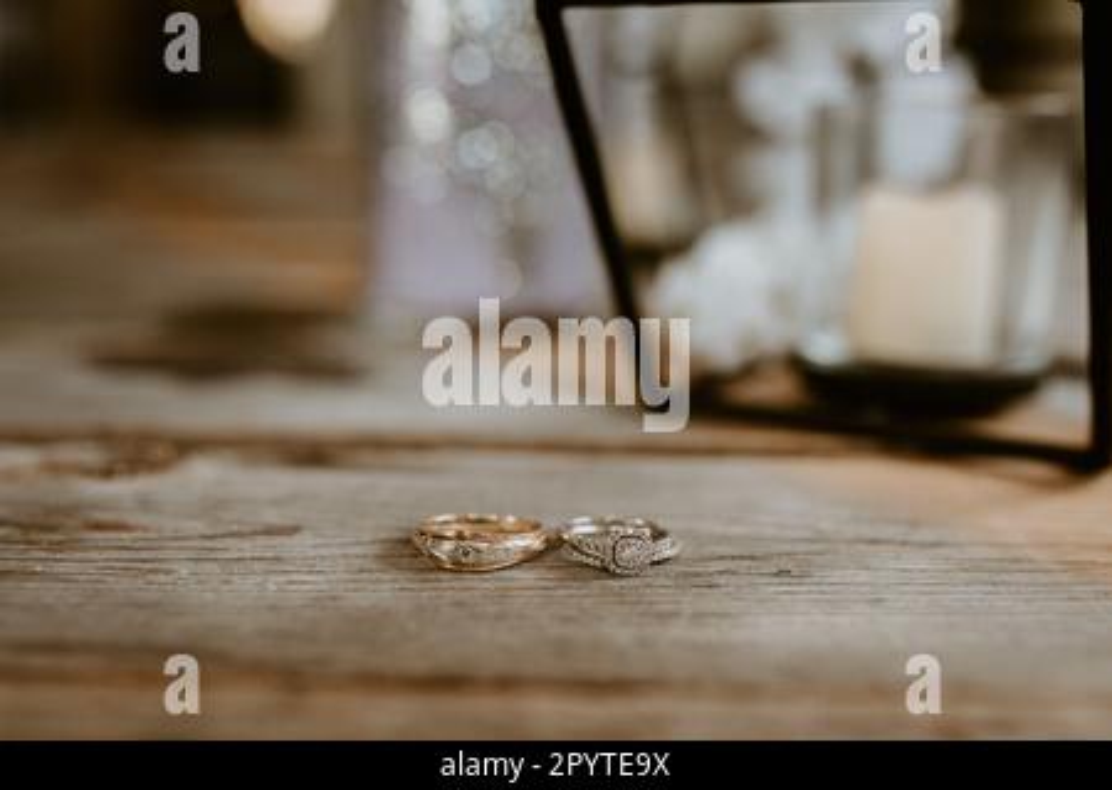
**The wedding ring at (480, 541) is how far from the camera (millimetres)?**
302

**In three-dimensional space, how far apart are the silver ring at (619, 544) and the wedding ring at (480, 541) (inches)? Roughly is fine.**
1

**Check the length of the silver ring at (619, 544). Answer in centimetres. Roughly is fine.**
2

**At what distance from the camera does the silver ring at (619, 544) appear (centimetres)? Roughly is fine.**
30

